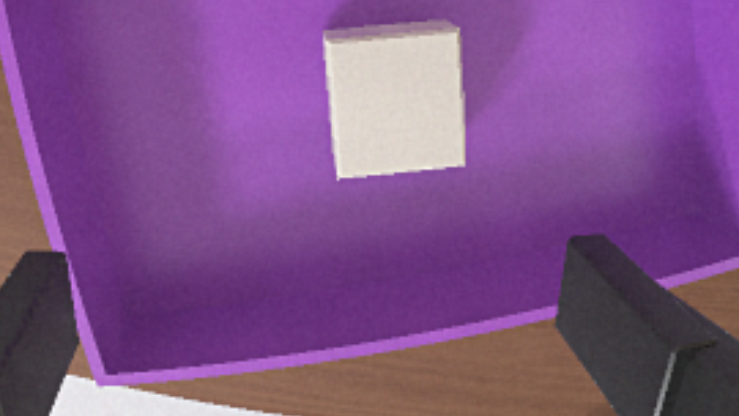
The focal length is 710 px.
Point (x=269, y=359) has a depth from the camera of 0.23 m.
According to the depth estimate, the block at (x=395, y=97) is 0.22 m from the camera.
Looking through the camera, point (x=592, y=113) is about 0.26 m away.
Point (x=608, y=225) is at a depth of 0.28 m.
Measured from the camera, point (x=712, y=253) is 0.25 m away.
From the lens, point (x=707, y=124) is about 0.26 m away.
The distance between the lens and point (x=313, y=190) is 0.26 m.
